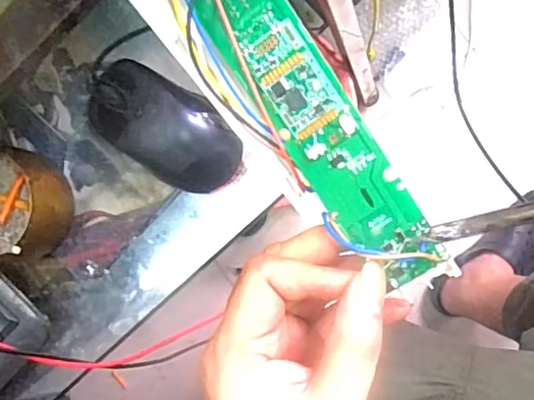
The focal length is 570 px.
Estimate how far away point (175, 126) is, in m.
0.368
